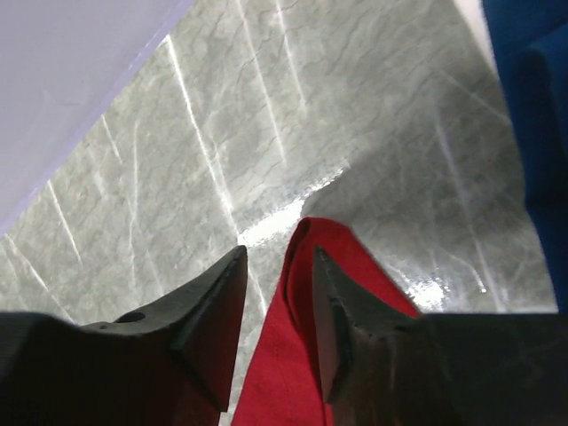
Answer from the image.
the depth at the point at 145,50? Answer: It's roughly 18.1 centimeters from the lens.
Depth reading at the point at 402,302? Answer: Estimated at 16.1 centimeters.
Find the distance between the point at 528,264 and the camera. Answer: About 13.6 centimeters.
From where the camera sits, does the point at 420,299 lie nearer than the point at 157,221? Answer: Yes.
